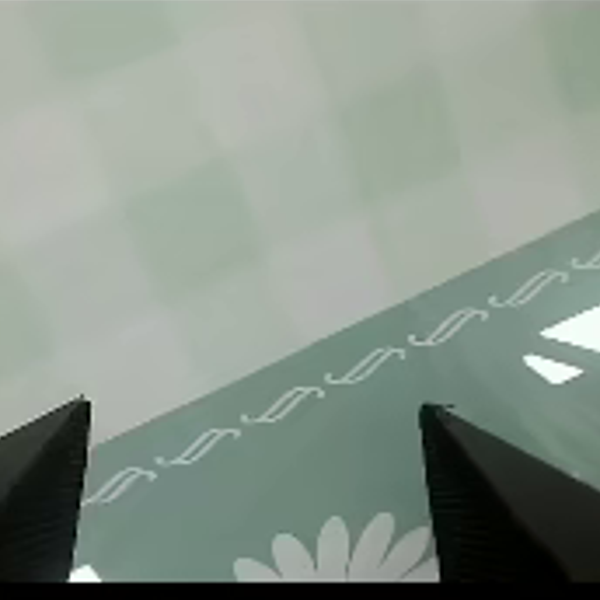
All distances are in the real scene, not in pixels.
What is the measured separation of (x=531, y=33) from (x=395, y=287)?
0.101 m

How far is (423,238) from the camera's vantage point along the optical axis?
30.8 centimetres

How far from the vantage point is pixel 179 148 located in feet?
0.895

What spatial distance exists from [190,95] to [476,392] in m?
0.161

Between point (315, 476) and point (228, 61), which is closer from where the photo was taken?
point (228, 61)

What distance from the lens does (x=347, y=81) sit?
0.282 m

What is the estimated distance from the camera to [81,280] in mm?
278

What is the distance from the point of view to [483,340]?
0.328 metres

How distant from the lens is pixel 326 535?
13.31 inches

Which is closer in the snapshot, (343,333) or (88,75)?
(88,75)

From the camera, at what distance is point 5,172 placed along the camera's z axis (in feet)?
0.851

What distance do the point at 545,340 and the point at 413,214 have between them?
8.0 centimetres

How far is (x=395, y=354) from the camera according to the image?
0.320 meters

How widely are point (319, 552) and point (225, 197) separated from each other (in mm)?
153

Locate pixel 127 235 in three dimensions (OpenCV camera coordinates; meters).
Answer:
(-0.057, -0.022, 0.277)

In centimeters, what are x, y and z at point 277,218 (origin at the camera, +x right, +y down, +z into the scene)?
(-0.8, -2.8, 29.0)

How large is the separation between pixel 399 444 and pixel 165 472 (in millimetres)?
92

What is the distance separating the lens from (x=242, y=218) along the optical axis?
0.940ft

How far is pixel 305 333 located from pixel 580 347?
0.382 feet

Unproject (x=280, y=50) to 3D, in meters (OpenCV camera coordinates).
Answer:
(-0.006, -0.081, 0.272)
